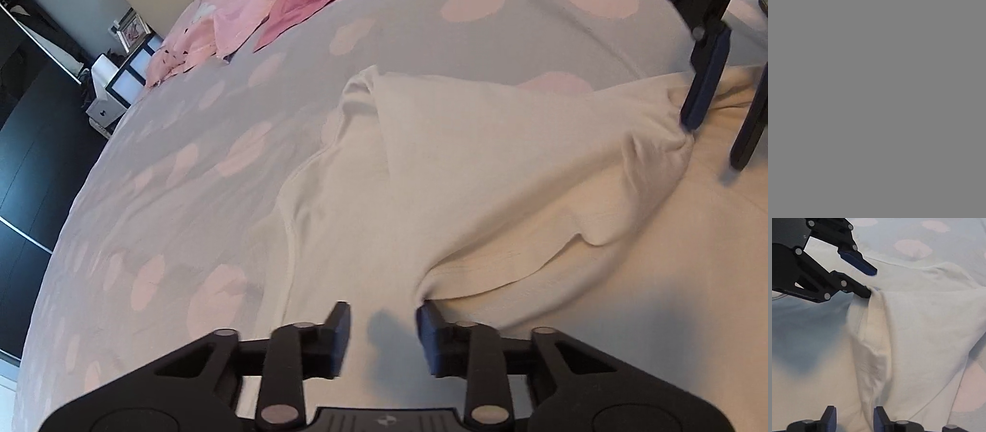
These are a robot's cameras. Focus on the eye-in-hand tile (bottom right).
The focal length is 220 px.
[request] From the viewpoint of this shot, is the cream-white garment at 919,336 under 300 millimeters away? (Y/N)
[reply] Y.
[request] Checking: how far is point 927,305 from my camera right now in millimeters? Answer in a sentence.
[reply] I'd estimate 242 millimeters.
[request] Point 890,410 or point 825,389: which one is nearer the camera? Answer in a sentence.
[reply] Point 890,410 is closest.
[request] How much farther than the raised ridge at 874,342 is point 846,238 from the camera in millimeters? Tell me briefly.
[reply] Close to 46 millimeters.
[request] Estimate, in the real 3D scene, the distance from the cream-white garment at 919,336 to the raised ridge at 874,342. Answer in millimeters. Tell me briefly.
[reply] Best guess: 42 millimeters.
[request] At what distance from the camera does point 931,422 appear in millimeters? Tell me briefly.
[reply] 154 millimeters from the camera.
